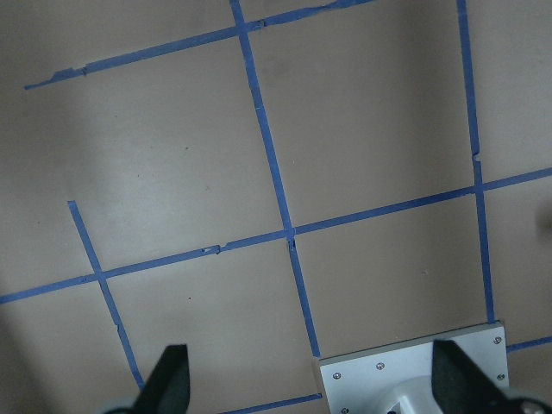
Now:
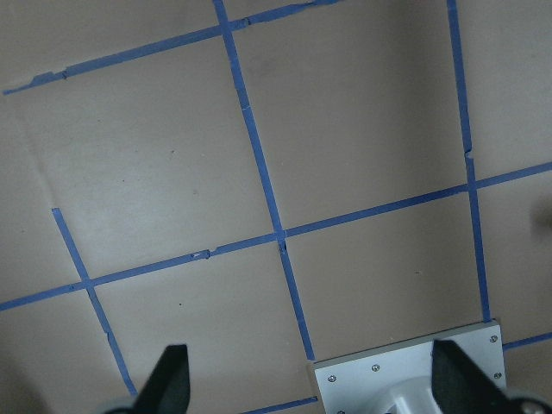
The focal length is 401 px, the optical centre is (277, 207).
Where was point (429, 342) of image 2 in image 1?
[431, 342]
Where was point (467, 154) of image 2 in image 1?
[474, 157]
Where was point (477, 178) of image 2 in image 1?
[484, 181]
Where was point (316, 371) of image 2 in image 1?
[322, 368]
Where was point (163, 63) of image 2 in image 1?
[180, 62]
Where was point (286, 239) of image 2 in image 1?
[295, 236]
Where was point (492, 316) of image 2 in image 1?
[496, 317]
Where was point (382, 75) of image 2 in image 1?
[393, 77]
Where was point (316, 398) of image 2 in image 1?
[320, 395]
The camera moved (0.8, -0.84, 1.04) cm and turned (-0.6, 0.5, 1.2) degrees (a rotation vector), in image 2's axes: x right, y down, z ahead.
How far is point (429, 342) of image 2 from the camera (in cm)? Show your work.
Same point in image 1: (431, 342)
Lens distortion: small
Corrected for the turn = (431, 342) rotated by (0.6, -0.5, -1.2) degrees = (429, 334)
Parallax in y = 334 - 342 = -8 px, too small to triangulate
Depth ~ 53.0 cm
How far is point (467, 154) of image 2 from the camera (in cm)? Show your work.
Same point in image 1: (474, 157)
Lens distortion: small
Corrected for the turn = (474, 157) rotated by (0.6, -0.5, -1.2) degrees = (469, 149)
Parallax in y = 149 - 154 = -5 px, too small to triangulate
Depth ~ 47.1 cm
